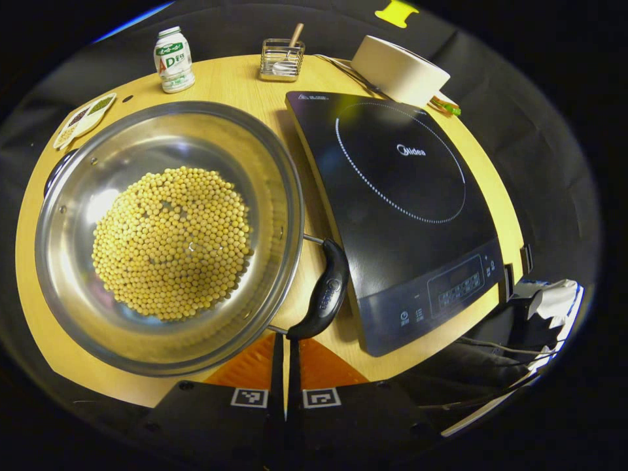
- Let me check the distance from the black induction cooktop at 408,209 to the surface at 301,288.
- 0.138 metres
- If you stretched a string from the surface at 339,89 straight to the surface at 366,235, how long would it be?
- 0.352 metres
- which of the surface at 184,95 and the surface at 205,252 does the camera see from farther away
- The surface at 184,95
- The black induction cooktop at 408,209 closer than 0.1 metres to the lens? Yes or no?
- No
- Determine whether the surface at 443,342 or the surface at 339,89 is closer to the camera.
- The surface at 443,342
- Guess how far the surface at 301,288 is from the lens.
- 0.198 metres
- Depth to the surface at 305,169, please.
- 0.231 metres
